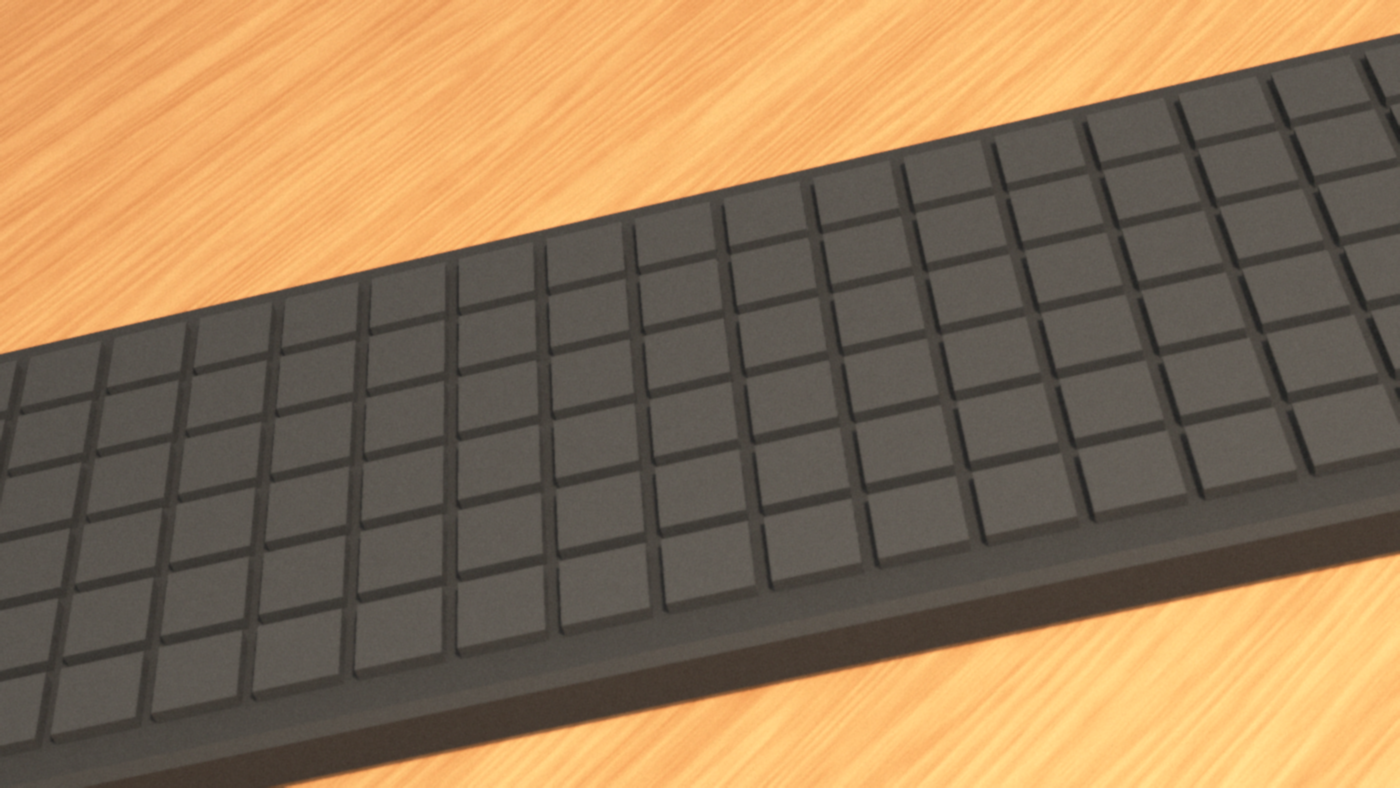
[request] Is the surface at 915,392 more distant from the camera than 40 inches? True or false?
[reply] false
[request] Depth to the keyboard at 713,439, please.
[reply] about 18.6 inches
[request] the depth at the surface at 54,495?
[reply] about 19.9 inches
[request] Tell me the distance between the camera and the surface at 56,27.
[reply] about 26.6 inches
